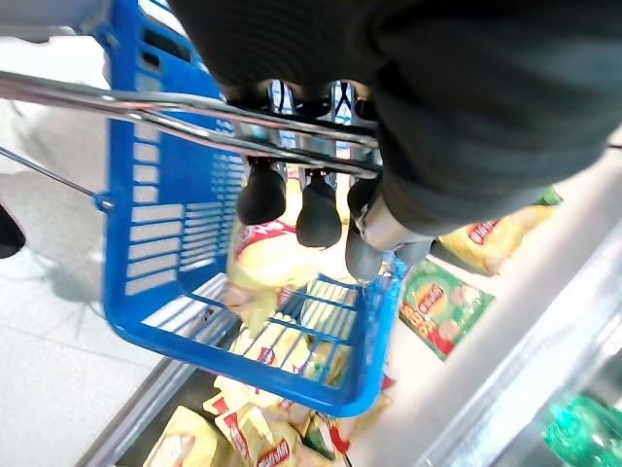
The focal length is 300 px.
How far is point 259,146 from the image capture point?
11.5 centimetres

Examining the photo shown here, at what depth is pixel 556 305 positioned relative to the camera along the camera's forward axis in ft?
0.89

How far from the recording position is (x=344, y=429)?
1.839 feet

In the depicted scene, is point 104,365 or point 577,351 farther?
point 104,365

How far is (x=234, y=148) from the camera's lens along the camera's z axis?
0.385 feet

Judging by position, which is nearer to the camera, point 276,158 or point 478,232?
point 276,158

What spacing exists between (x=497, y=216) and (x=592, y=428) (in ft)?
0.99

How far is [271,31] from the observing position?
0.06 meters

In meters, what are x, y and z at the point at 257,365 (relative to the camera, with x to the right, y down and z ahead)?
(-0.051, 0.099, 0.261)

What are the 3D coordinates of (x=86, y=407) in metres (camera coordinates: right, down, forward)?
(-0.463, 0.316, 0.612)

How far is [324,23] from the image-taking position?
0.06 metres

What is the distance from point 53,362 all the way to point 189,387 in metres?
0.25

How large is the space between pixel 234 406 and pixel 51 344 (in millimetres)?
357

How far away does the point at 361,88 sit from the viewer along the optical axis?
9.5cm

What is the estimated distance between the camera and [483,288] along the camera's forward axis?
56.5 cm

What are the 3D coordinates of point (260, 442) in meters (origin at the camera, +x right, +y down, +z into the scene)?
(-0.095, 0.327, 0.520)

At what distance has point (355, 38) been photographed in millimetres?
57

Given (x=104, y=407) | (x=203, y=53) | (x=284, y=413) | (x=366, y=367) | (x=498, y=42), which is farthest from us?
(x=104, y=407)

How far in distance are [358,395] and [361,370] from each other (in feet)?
0.06

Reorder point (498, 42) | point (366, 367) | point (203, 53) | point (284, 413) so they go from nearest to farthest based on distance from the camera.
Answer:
point (498, 42)
point (203, 53)
point (366, 367)
point (284, 413)

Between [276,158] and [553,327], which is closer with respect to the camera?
[276,158]

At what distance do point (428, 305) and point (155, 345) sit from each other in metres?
0.48

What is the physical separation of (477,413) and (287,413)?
35.6 cm
